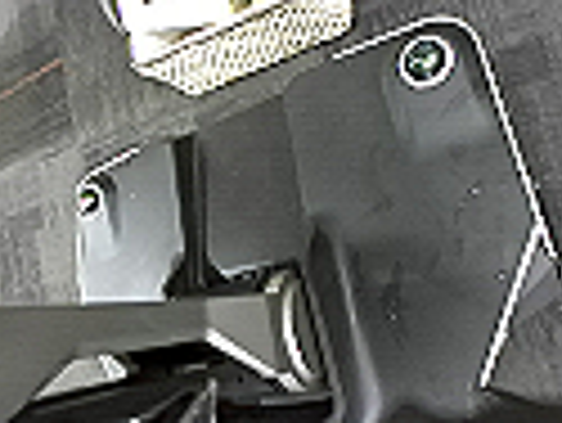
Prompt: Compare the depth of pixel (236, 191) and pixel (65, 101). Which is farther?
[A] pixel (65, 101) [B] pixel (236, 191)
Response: [A] pixel (65, 101)

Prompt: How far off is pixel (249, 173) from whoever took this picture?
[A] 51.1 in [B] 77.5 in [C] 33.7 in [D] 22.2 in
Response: [D] 22.2 in

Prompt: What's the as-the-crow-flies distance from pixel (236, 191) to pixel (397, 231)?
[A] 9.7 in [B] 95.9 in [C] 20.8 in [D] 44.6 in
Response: [A] 9.7 in

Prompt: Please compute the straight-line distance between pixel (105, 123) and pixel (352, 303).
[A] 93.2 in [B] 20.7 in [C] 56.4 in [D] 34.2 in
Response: [D] 34.2 in

